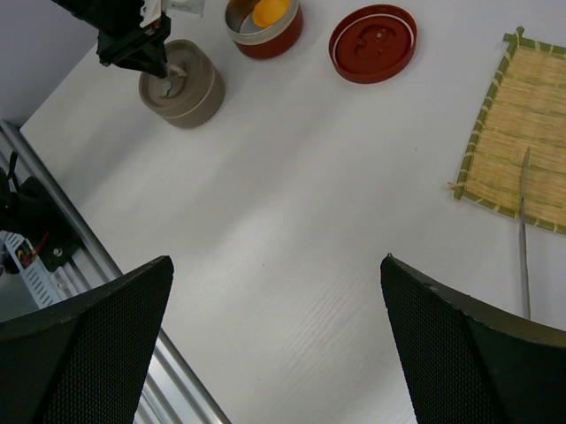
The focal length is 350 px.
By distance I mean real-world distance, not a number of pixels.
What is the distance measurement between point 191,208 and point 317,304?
229 millimetres

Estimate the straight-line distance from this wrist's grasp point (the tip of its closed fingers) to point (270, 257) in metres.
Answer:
0.295

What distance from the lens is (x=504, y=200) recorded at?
36.3cm

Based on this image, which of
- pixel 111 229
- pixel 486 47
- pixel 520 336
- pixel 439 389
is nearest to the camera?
pixel 520 336

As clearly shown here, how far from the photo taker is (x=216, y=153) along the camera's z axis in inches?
20.35

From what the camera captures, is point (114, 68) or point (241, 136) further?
point (114, 68)

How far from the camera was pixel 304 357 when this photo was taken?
393 millimetres

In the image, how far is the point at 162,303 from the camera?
137mm

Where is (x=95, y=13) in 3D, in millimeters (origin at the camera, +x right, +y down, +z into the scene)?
(-195, -209, 355)

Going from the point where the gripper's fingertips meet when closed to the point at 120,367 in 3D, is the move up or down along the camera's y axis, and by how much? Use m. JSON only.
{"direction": "down", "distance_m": 0.025}

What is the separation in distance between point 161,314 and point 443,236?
33.4 cm

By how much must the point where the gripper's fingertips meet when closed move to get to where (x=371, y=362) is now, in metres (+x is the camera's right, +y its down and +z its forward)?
(0.099, 0.138, 0.220)

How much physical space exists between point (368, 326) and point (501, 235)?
172mm

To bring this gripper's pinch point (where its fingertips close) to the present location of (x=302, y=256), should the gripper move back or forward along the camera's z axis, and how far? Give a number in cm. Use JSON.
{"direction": "forward", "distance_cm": 27.9}

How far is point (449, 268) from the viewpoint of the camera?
37.0 centimetres

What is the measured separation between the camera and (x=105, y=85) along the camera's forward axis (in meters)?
0.649

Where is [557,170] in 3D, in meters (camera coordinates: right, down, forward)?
(0.289, -0.047, 0.360)

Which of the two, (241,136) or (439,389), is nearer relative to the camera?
(439,389)

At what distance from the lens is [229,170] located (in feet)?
1.639

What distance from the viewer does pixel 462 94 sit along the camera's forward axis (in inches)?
16.55

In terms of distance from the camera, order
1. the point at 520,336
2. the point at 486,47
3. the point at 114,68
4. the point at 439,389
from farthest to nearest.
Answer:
the point at 114,68, the point at 486,47, the point at 439,389, the point at 520,336

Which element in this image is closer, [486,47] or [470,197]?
[470,197]

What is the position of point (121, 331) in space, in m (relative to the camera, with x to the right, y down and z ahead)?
(-0.048, 0.035, 0.102)

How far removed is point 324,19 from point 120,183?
41.2 cm

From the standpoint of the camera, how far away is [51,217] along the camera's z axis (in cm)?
57.1

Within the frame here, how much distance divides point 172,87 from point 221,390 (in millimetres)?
413

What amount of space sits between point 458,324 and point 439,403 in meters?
0.027
